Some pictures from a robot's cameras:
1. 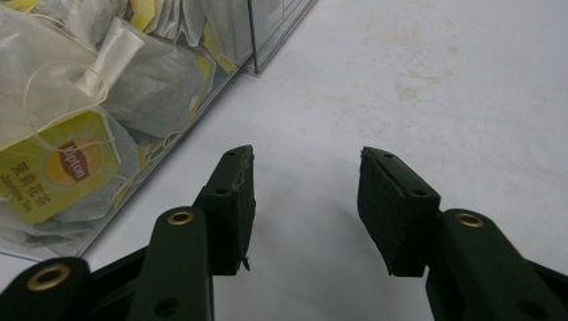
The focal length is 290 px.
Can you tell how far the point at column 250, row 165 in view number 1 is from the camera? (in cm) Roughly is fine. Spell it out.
nine centimetres
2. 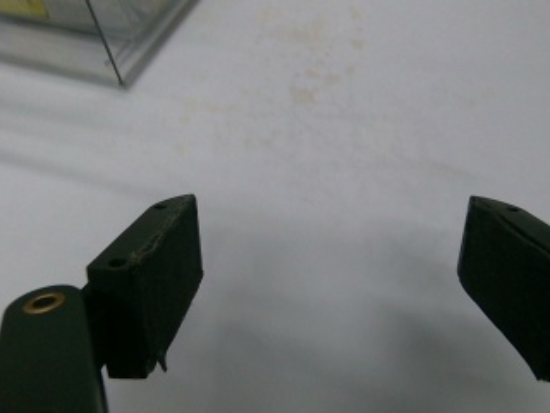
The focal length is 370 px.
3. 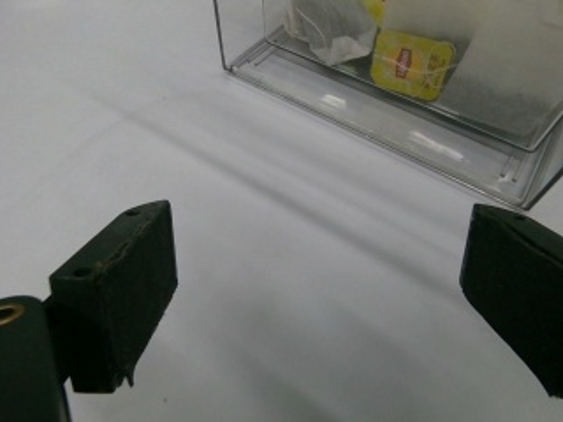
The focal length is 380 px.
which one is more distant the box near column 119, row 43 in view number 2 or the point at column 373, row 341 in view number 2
the box near column 119, row 43 in view number 2
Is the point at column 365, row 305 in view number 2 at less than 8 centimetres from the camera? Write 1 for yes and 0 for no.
0
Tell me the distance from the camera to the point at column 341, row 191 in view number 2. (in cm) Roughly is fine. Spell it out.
fourteen centimetres
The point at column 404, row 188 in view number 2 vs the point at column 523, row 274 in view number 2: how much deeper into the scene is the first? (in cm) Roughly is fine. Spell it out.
seven centimetres
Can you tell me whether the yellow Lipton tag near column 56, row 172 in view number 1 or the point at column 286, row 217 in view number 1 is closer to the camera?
the yellow Lipton tag near column 56, row 172 in view number 1
